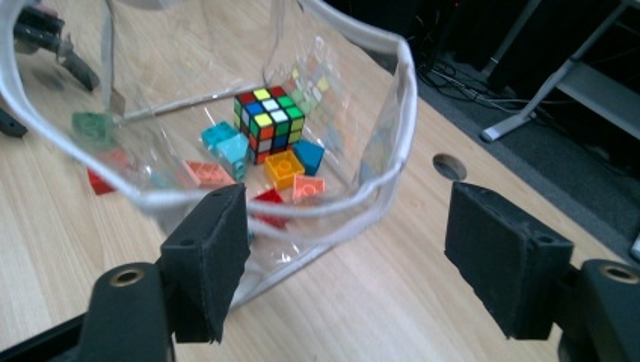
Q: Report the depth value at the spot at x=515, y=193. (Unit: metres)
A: Depth: 0.439m.
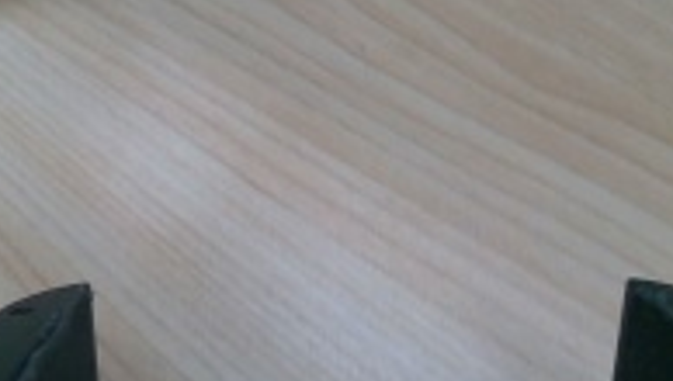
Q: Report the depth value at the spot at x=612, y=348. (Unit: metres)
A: Depth: 0.141m.
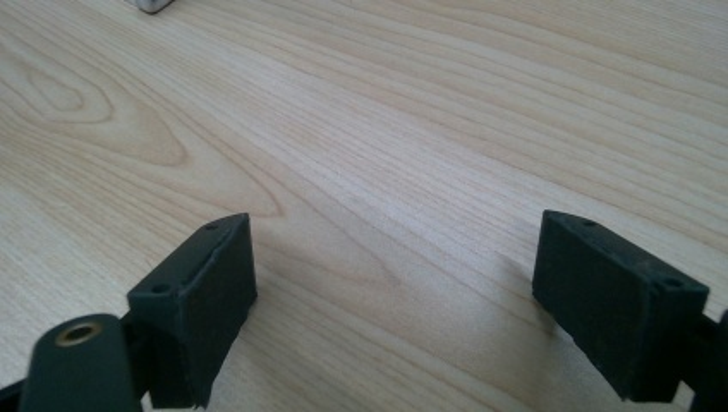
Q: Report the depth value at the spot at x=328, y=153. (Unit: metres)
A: Depth: 0.127m.
